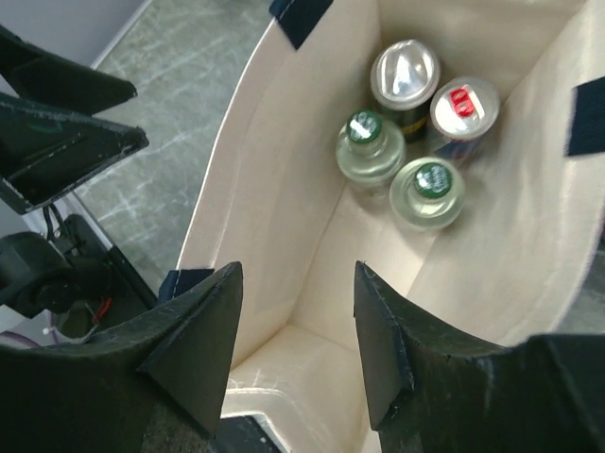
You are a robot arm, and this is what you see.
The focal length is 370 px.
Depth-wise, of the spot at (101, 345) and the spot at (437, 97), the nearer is the spot at (101, 345).
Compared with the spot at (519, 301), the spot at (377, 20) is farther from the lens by 8.9 cm.
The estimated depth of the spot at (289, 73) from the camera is 23.9 cm.
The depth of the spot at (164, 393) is 7.2 cm.
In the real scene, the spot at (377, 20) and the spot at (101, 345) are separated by 30.6 cm, point to point.
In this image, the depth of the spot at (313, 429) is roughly 21.4 cm.
